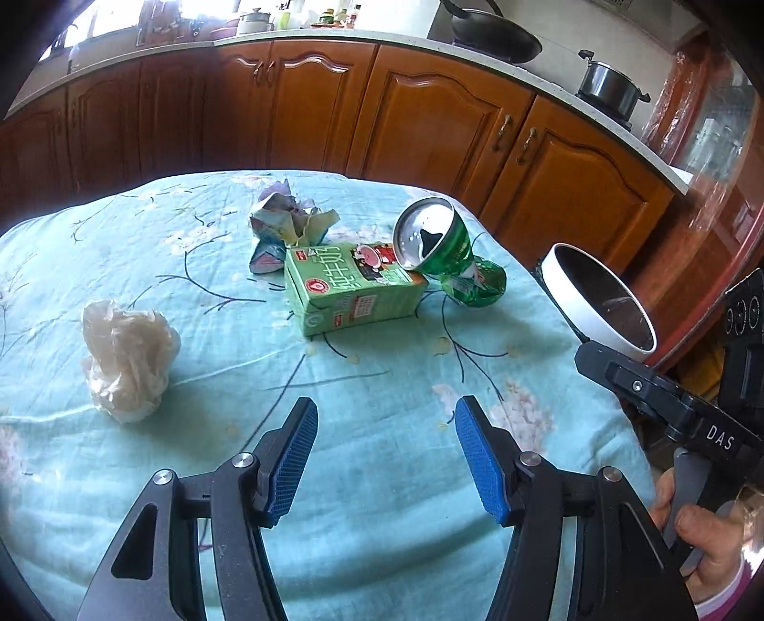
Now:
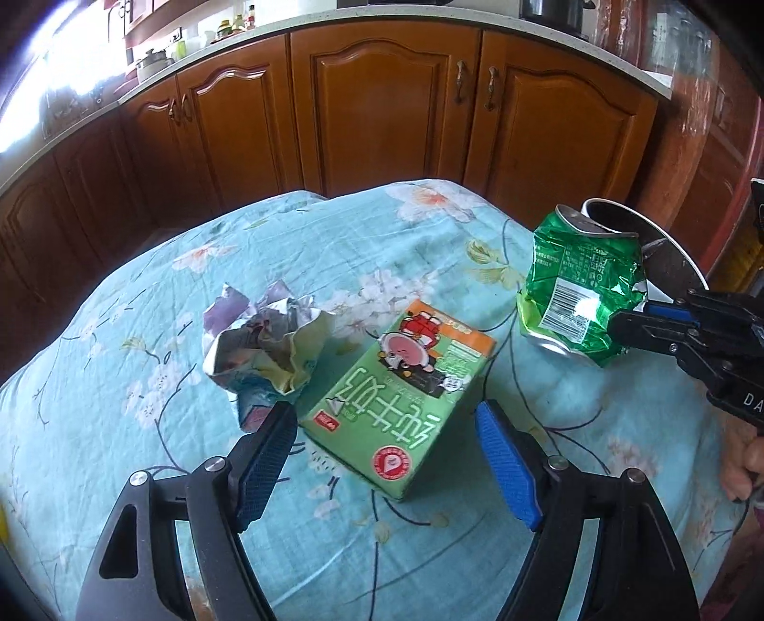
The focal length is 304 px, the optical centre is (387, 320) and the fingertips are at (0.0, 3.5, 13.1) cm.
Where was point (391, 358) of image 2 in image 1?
[358, 254]
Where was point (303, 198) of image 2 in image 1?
[341, 177]
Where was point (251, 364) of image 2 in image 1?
[281, 221]
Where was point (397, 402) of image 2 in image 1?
[344, 270]
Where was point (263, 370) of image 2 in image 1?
[283, 233]
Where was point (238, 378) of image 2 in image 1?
[265, 234]
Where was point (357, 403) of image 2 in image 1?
[323, 258]
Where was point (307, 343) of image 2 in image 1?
[316, 226]
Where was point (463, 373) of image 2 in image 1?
[393, 280]
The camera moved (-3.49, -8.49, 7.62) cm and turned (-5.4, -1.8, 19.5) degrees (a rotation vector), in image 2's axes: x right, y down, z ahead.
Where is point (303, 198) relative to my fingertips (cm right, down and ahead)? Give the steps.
Same point in image 1: (341, 177)
Lens distortion: too large to triangulate
Estimated depth ≈ 30.8 cm
Right of the camera ≈ -9.3 cm
Down from the camera ≈ -13.6 cm
Offset = (right, down, depth) − fingertips = (-9.3, -13.6, 30.8) − (0.0, 3.5, 13.1) = (-9.3, -17.1, 17.7) cm
Between the fingers? no
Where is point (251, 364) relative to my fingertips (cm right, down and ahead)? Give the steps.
Same point in image 1: (281, 221)
Lens distortion: too large to triangulate
Estimated depth ≈ 12.8 cm
Right of the camera ≈ -6.2 cm
Down from the camera ≈ 2.0 cm
Offset = (right, down, depth) − fingertips = (-6.2, 2.0, 12.8) − (0.0, 3.5, 13.1) = (-6.2, -1.5, -0.3) cm
Between the fingers? no
